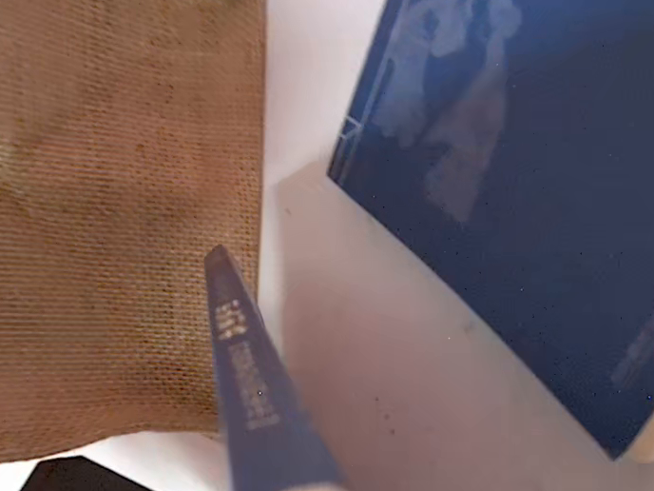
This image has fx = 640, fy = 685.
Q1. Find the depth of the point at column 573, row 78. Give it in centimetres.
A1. 15.0

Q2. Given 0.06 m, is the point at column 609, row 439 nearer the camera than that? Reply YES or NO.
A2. NO

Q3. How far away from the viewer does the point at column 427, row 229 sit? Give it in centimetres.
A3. 18.0

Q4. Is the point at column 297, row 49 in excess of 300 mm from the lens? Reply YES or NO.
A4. NO

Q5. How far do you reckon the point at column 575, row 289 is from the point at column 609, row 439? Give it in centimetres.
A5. 3.1

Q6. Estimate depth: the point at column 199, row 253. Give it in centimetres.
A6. 25.2

